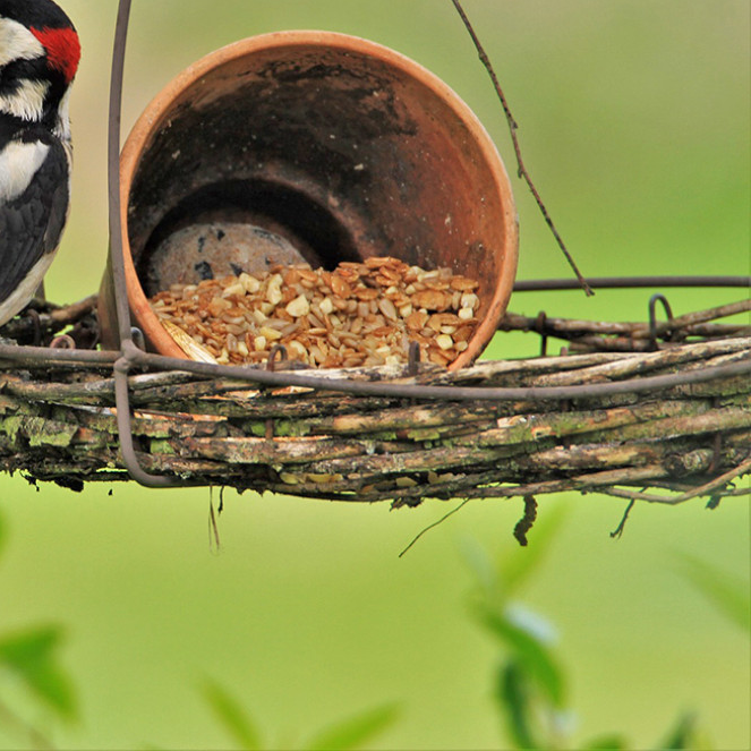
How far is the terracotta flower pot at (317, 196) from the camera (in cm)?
802.9
